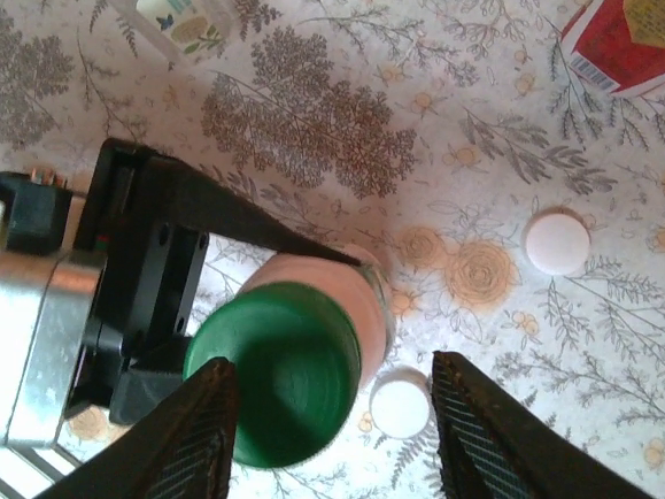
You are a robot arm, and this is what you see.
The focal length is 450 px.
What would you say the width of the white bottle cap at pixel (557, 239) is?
About 3.9 cm across.
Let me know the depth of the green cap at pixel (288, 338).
Approximately 9.8 cm.
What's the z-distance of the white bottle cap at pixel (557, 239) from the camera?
Maybe 27.7 cm.
